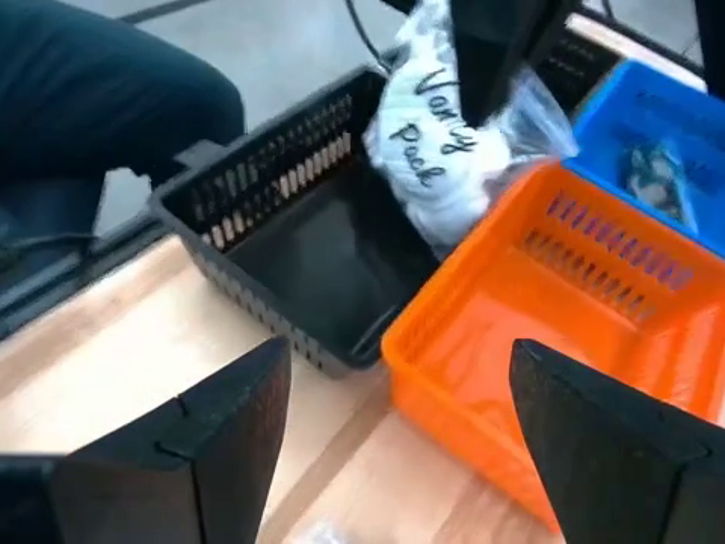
1. Tell me the distance between pixel (388, 203) and the orange tray at (582, 302). Give it in inches. Number only.
4.7
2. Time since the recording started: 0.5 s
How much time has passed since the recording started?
0.5 s have passed since the recording started.
3. Which sits further from the lens, pixel (583, 374) or pixel (388, 203)?
pixel (388, 203)
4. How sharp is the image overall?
Somewhat blurry
5. distance pixel (583, 374) and pixel (348, 316)
Give it in inches. Number only.
6.2
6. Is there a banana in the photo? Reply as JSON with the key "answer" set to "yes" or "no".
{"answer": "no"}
7. Which is at less depth: the orange tray at (582, 302) or pixel (6, 342)?
pixel (6, 342)
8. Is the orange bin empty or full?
The orange bin looks empty.
